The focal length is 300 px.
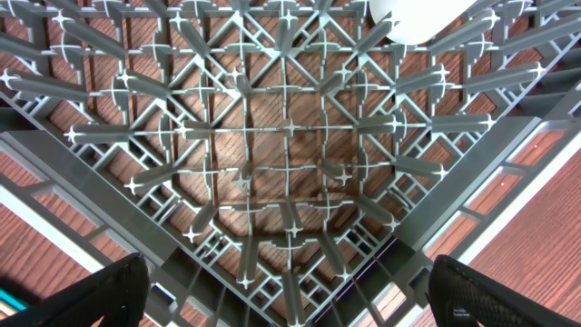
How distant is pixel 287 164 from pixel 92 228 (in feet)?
0.680

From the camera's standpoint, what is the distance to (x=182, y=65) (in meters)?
0.279

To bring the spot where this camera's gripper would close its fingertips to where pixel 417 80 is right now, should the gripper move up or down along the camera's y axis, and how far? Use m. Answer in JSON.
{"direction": "up", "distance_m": 0.100}

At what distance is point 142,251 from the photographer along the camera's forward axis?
0.778ft

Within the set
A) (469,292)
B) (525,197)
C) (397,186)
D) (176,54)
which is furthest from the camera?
(397,186)

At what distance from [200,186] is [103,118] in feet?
0.371

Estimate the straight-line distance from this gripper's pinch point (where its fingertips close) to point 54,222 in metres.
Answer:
0.185

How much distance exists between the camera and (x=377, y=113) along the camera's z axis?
0.290 metres

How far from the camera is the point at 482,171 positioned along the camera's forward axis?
0.844 ft

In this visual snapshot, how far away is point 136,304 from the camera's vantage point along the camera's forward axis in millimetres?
89

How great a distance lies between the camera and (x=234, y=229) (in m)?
0.304

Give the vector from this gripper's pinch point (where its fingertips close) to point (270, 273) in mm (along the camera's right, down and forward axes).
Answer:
(-17, 77, 200)

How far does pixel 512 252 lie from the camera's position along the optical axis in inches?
13.01

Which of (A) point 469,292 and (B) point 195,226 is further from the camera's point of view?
(B) point 195,226

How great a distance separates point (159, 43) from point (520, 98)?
13.78 inches

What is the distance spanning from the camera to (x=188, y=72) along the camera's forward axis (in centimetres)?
27.8

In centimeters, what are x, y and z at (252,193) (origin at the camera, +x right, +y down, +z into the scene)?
(-3.6, 3.2, 30.3)

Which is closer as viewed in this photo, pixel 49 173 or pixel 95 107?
pixel 49 173

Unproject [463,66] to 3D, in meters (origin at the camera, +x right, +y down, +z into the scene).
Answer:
(0.175, -0.095, 0.291)

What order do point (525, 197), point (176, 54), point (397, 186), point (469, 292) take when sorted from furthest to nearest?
1. point (397, 186)
2. point (176, 54)
3. point (525, 197)
4. point (469, 292)

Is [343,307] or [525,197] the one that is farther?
[343,307]

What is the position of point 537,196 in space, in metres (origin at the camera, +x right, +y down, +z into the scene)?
(0.278, 0.038, 0.324)

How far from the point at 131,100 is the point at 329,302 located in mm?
281

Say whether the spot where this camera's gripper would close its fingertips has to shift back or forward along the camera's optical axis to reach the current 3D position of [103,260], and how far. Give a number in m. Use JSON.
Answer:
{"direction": "forward", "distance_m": 0.107}

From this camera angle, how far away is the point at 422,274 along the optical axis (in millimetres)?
233

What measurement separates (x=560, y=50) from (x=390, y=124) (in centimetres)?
20.7

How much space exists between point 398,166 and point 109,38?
275 mm
